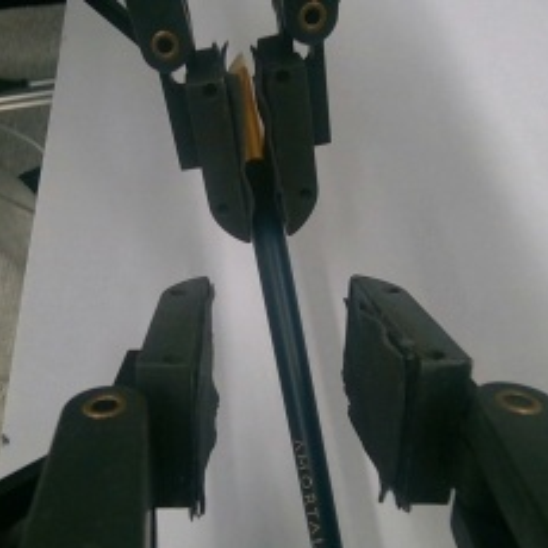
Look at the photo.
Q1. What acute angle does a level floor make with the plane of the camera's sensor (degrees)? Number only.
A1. 30

